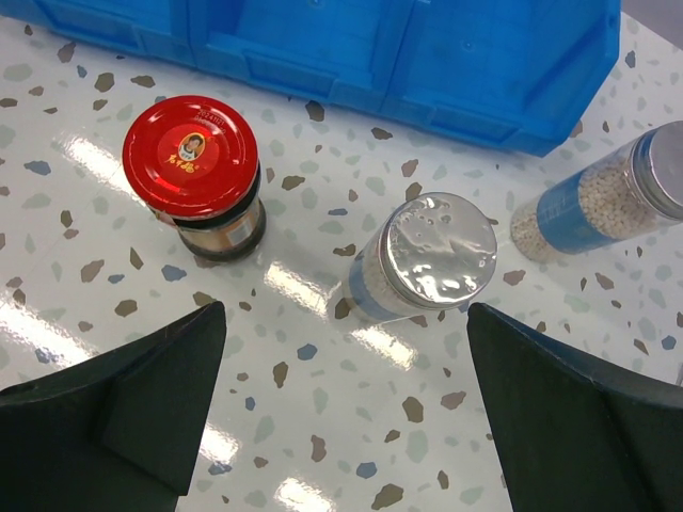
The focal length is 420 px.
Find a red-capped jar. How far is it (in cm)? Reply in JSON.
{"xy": [190, 152], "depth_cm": 20.9}
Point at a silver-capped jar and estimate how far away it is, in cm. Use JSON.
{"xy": [626, 196], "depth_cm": 25.3}
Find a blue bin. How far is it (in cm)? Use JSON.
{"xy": [498, 74], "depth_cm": 40.6}
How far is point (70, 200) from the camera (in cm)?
32.5
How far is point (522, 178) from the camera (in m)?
0.391
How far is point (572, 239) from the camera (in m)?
0.312
